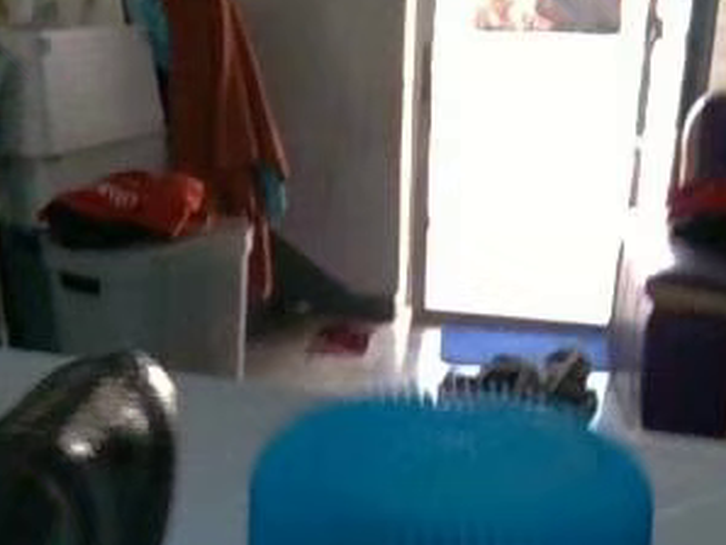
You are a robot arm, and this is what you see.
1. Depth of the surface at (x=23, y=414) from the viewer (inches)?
3.3
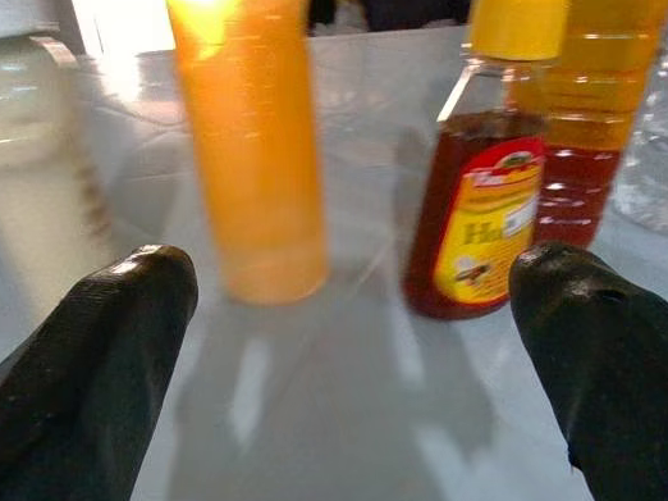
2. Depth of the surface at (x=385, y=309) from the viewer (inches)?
9.4
